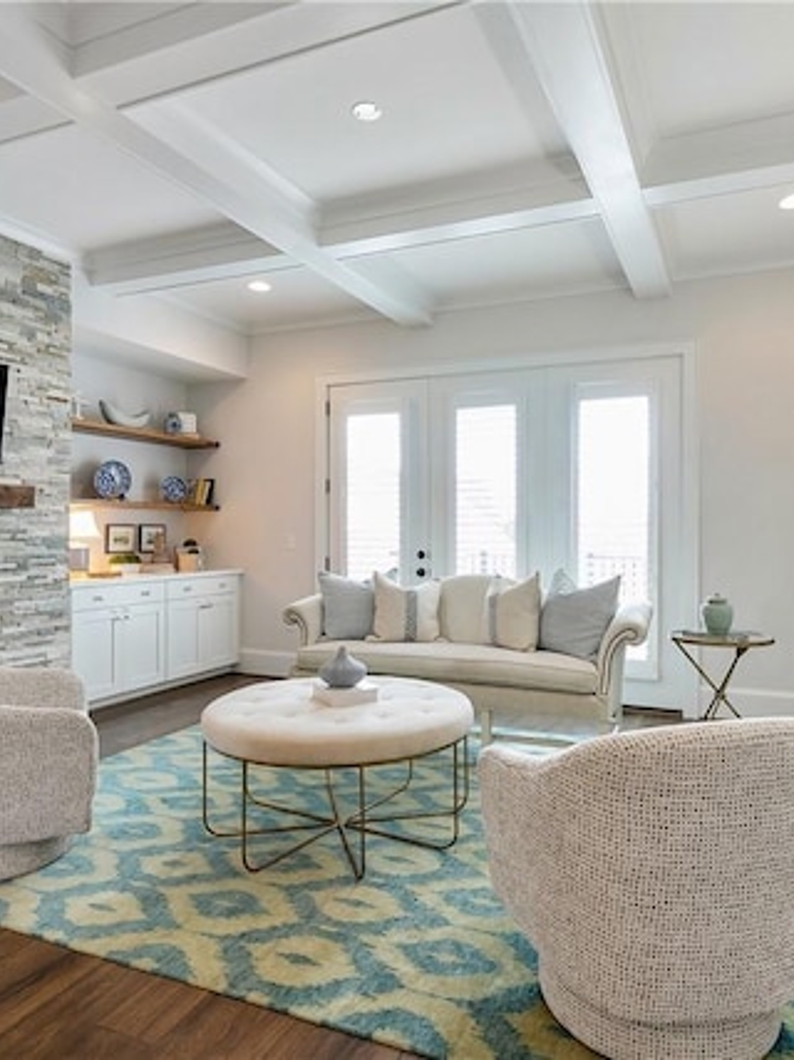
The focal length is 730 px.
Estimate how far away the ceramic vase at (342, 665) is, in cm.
278.2
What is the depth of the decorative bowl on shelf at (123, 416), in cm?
533.6
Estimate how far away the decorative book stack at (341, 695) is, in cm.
273.2
